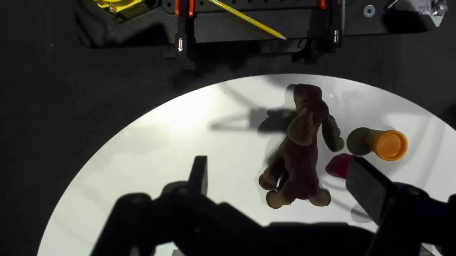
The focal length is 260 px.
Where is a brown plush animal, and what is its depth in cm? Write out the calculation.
Pixel: (295, 157)
Edges: (291, 202), (320, 88)
Span in the image = √((320 − 291)² + (202 − 88)²) = 118 px
Real span ≈ 19.2 cm
Depth = focal length × real span / span in the image = 260 × 19.2 / 118 = 42.3 cm
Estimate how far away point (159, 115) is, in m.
0.47
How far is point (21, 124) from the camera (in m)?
1.14
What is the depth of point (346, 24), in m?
0.42
